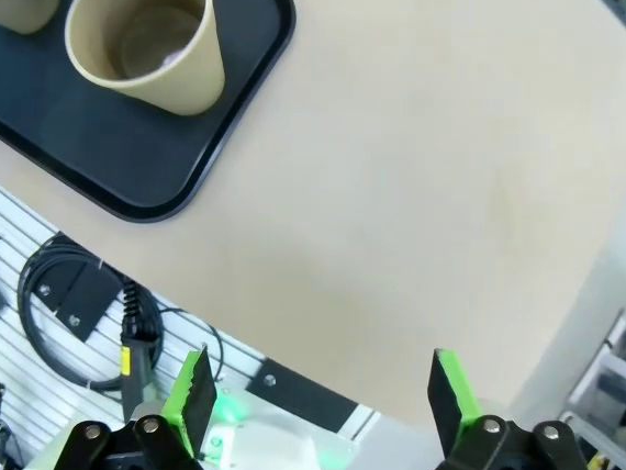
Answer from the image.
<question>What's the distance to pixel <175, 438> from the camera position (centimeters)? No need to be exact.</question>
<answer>Approximately 9 centimeters</answer>
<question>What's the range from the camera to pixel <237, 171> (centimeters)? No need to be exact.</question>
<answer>Approximately 35 centimeters</answer>
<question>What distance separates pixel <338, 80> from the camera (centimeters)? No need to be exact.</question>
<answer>Approximately 35 centimeters</answer>
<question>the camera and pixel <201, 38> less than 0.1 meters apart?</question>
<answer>No</answer>
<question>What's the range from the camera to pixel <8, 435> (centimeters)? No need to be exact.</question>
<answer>Approximately 45 centimeters</answer>
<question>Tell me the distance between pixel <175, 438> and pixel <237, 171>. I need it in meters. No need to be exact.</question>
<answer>Approximately 0.29 meters</answer>
